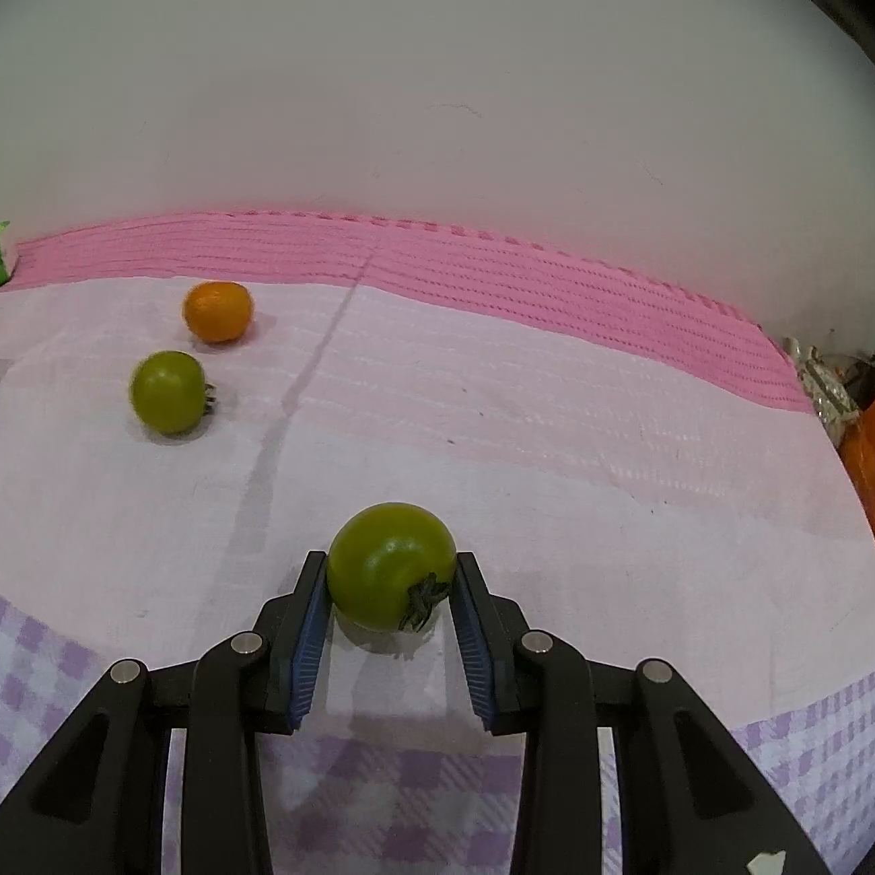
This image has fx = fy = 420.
The green tomato — depth?
Answer: Around 10.1 cm.
How wide is the green tomato, for grasping purposes?
Answer: Around 3.4 cm.
